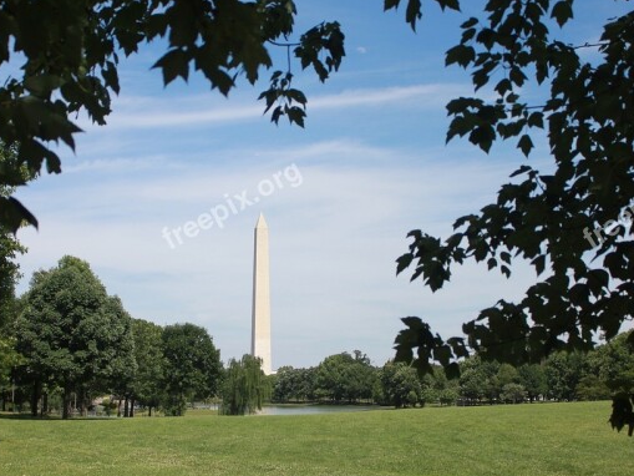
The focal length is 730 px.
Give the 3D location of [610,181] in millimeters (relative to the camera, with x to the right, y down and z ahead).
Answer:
(2023, -390, 5209)

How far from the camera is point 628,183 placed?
5579 mm

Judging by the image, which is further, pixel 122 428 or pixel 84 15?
pixel 122 428

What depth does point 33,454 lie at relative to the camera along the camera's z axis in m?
24.1

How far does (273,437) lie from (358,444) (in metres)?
4.50

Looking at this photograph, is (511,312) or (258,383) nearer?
(511,312)

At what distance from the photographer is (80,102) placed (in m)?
4.48

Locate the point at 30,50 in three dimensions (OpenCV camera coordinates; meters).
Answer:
(-1.28, -0.84, 3.17)

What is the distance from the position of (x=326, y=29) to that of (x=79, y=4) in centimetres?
304

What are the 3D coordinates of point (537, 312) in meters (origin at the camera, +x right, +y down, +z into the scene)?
(1.59, 0.54, 5.42)

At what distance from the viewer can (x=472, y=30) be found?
6.97m

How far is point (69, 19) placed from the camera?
318 cm

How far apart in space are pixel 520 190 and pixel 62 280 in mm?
51045

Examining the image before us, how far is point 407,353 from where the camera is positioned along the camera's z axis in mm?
5041

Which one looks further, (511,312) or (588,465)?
(588,465)

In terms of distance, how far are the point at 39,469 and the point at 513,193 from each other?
18026 millimetres

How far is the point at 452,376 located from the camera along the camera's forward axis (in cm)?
515

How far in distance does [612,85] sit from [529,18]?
1534 mm

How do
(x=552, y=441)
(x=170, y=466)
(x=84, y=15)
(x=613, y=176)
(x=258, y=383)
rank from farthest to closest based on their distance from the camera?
(x=258, y=383) > (x=552, y=441) > (x=170, y=466) > (x=613, y=176) > (x=84, y=15)

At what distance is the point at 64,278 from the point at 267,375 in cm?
2310

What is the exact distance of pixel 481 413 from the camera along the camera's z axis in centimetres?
4012

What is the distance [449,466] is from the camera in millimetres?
23975

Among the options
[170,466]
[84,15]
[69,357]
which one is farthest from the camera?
[69,357]
